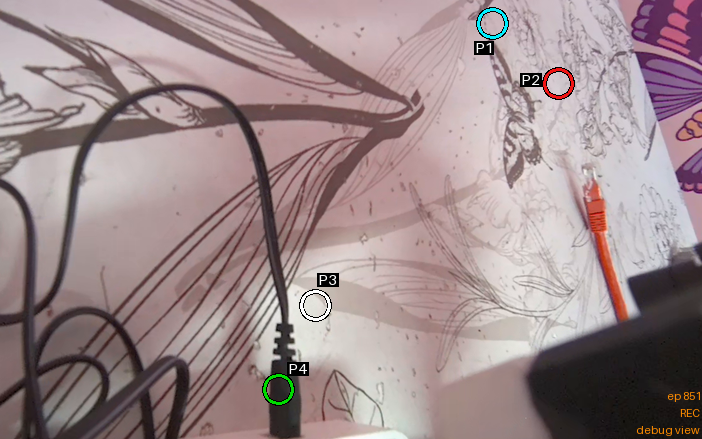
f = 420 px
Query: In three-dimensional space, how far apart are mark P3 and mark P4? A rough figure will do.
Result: 34 millimeters
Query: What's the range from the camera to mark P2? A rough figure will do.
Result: 360 millimeters
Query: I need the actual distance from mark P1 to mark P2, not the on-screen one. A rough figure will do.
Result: 91 millimeters
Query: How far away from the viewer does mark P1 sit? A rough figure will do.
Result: 296 millimeters
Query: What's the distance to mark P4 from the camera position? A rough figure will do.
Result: 107 millimeters
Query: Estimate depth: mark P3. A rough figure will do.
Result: 137 millimeters
